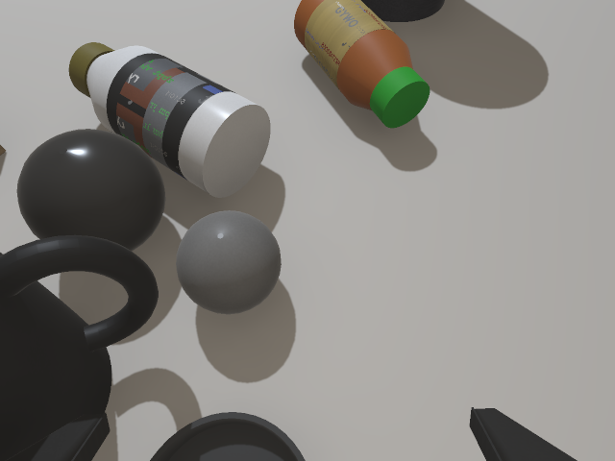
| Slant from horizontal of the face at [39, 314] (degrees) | 89 |
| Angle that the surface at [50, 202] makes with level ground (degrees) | 40 |
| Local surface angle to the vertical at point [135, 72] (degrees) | 79 |
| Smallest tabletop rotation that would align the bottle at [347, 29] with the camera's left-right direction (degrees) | 63 |
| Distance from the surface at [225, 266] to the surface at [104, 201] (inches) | 2 |
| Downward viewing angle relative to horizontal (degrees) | 59 |
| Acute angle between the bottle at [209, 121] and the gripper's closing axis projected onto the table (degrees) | 36 |
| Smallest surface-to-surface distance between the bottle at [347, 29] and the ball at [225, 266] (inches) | 4 |
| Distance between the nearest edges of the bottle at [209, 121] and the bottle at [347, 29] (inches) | 2 |
